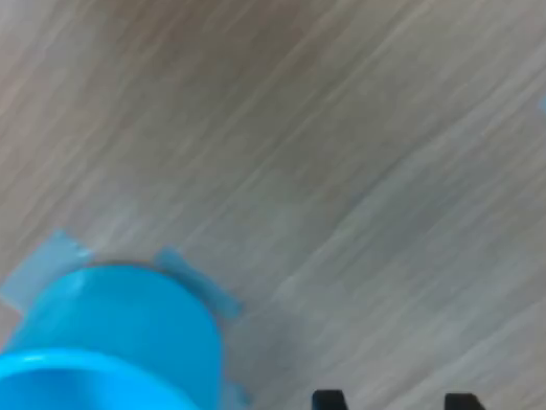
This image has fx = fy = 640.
how far away is the spot at (21, 302) from the camera in this shot
Measure in inches. -> About 10.7 inches
Next: the spot at (17, 66) or the spot at (461, 406), which is closer to the camera? -> The spot at (461, 406)
The spot at (537, 218) is how far from the camera? Measure in inches. -> About 10.0 inches
What distance separates the spot at (537, 218) from the spot at (17, 66)? Measure in inches. -> About 8.0 inches
